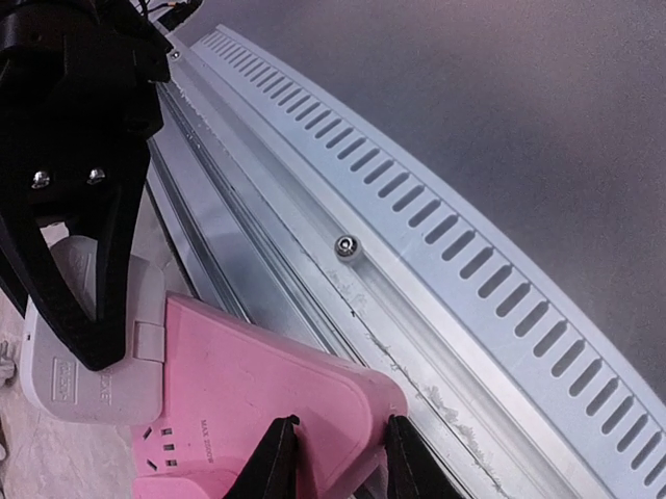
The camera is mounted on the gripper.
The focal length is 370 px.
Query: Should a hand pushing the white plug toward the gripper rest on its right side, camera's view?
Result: No.
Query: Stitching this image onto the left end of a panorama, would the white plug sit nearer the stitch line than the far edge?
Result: No.
